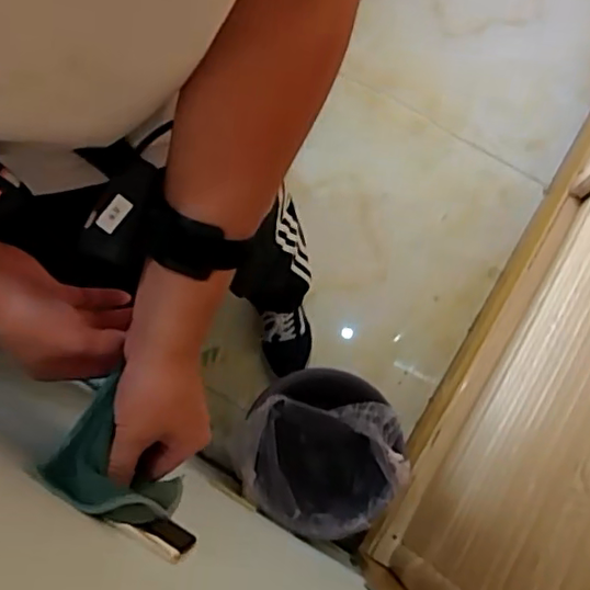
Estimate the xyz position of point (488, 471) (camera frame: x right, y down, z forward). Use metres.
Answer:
(0.296, 0.269, 0.995)

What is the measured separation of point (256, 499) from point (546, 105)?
1.171 meters

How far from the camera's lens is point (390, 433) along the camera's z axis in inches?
41.76

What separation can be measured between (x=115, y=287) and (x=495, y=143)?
4.404ft

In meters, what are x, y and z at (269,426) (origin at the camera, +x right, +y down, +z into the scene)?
(-0.043, 0.219, 1.085)

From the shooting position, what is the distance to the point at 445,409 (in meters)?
1.297

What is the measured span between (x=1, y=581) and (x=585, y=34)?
1.613 m

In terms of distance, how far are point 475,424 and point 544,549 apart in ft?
1.687

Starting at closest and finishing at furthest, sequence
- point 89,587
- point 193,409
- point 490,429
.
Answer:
point 193,409 < point 89,587 < point 490,429

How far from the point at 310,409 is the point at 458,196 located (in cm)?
64.1

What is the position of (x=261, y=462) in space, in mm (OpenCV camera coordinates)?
(-54, 271, 1055)

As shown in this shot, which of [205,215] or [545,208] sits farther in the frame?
[545,208]

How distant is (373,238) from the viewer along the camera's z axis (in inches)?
58.08

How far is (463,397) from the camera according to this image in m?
1.275

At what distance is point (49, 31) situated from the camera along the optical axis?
336 millimetres

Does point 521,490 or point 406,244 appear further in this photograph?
point 406,244

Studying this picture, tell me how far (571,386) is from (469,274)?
581 millimetres

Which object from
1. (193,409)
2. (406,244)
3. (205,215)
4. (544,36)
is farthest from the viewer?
(544,36)

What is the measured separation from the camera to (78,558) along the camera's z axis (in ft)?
2.023

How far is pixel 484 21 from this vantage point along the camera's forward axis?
1557mm

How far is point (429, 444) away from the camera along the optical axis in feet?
4.158

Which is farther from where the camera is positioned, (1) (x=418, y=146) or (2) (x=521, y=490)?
(1) (x=418, y=146)

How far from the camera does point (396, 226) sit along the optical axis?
4.819 feet
